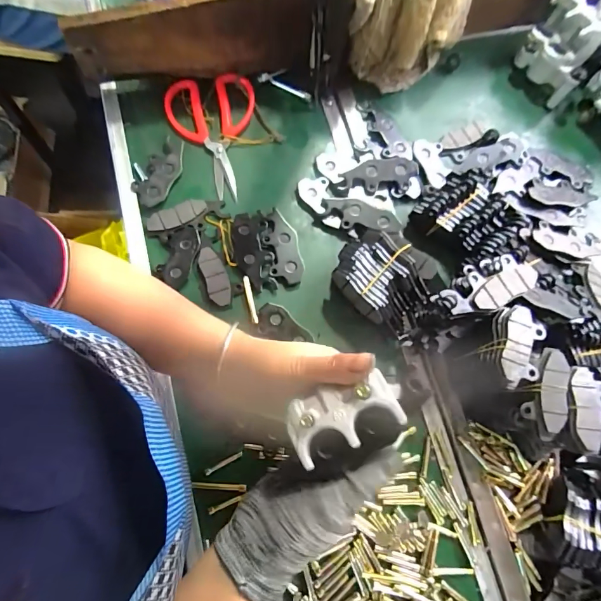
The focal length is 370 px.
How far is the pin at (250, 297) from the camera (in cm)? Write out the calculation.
Opposite edges: (244, 275), (256, 324)
Physical size ≈ 5.6 cm
Size in pixels = √((256 - 244)² + (324 - 275)²) = 50 px
Distance from the camera = focal length × physical size / size in pixels = 370 × 5.6 / 50 = 41.4 cm
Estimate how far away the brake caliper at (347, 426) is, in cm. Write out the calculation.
Opposite edges: (288, 437), (400, 394)
Physical size ≈ 7.9 cm
Size in pixels = √((400 - 288)² + (437 - 394)²) = 120 px
Distance from the camera = focal length × physical size / size in pixels = 370 × 7.9 / 120 = 24.4 cm
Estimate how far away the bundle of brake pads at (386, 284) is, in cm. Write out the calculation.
Opposite edges: (340, 251), (429, 303)
Physical size ≈ 11.0 cm
Size in pixels = √((429 - 340)² + (303 - 251)²) = 103 px
Distance from the camera = focal length × physical size / size in pixels = 370 × 11.0 / 103 = 39.5 cm
